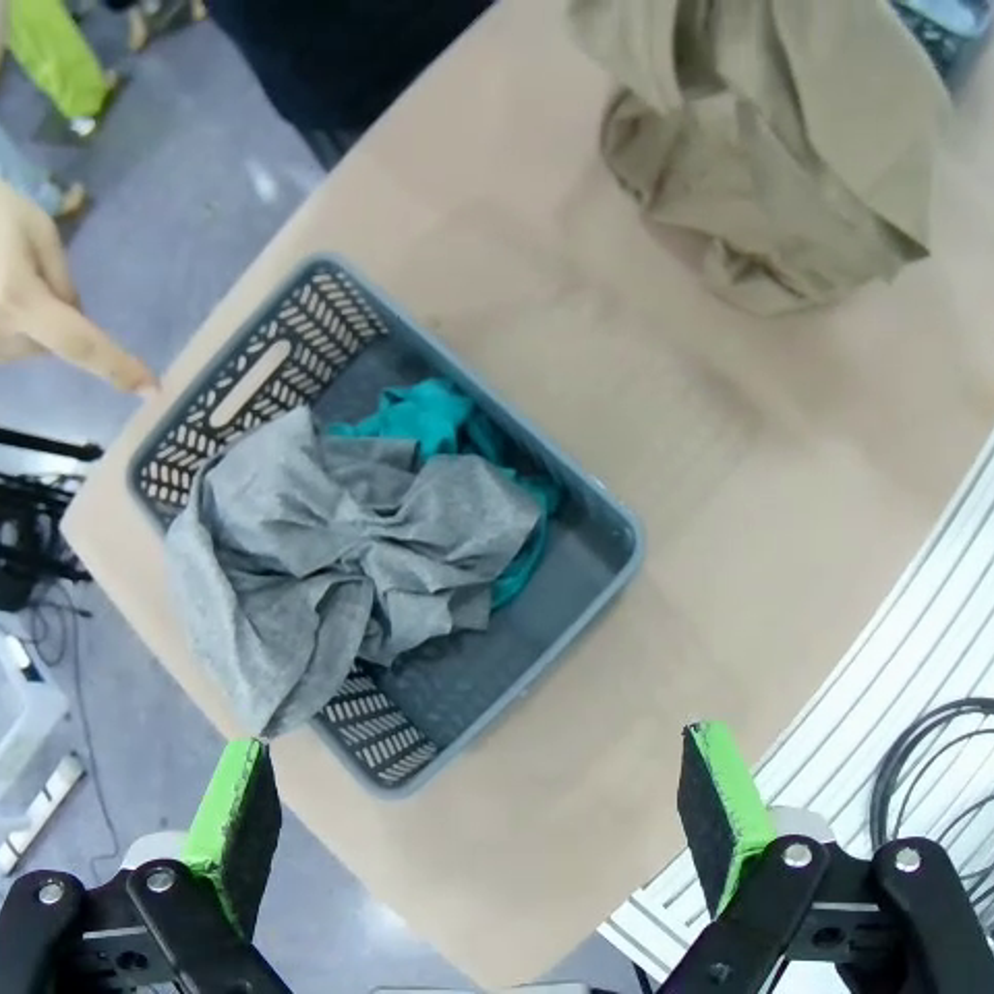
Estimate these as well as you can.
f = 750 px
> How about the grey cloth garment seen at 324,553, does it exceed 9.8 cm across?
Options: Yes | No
Yes
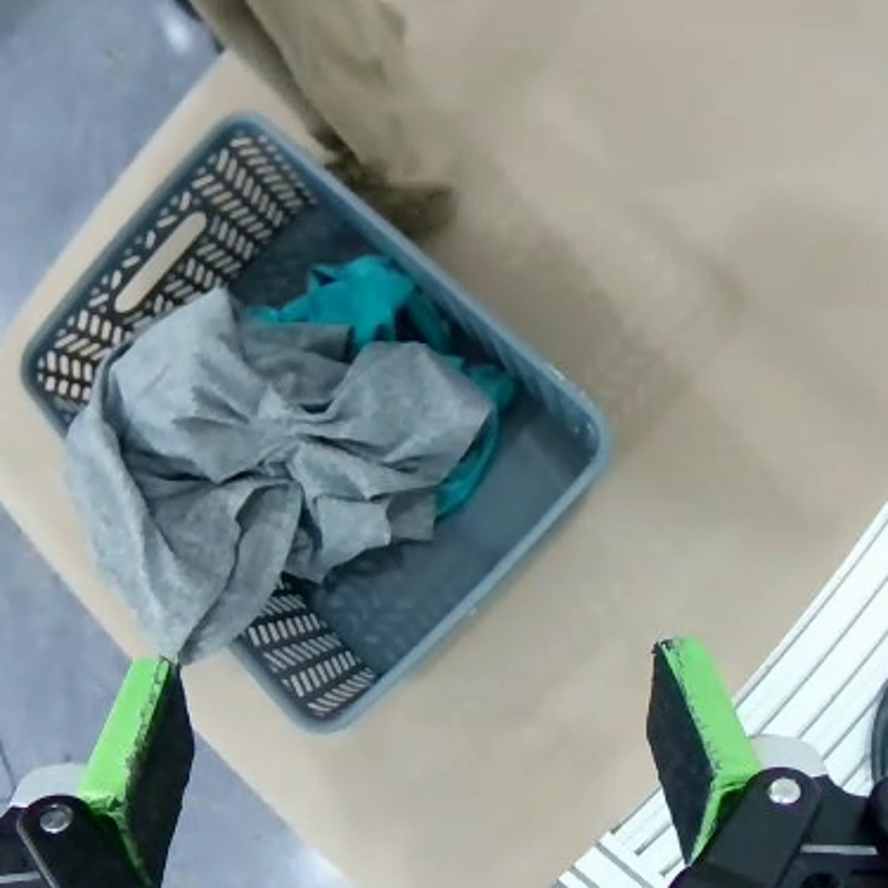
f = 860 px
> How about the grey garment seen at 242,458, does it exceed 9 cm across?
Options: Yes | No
Yes
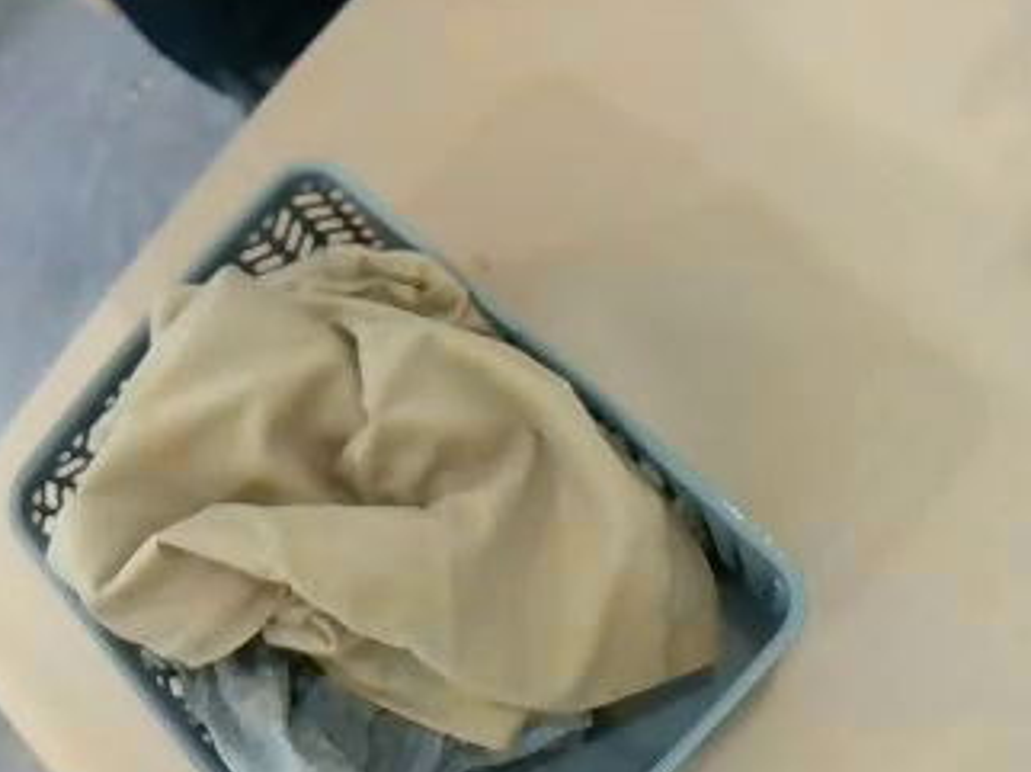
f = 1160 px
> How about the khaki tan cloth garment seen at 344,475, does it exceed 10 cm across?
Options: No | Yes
Yes
